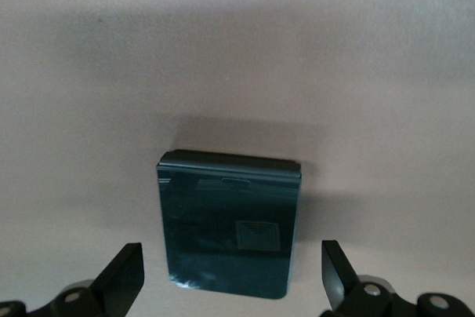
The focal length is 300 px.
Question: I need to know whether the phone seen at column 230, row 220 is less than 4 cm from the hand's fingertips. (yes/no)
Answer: yes

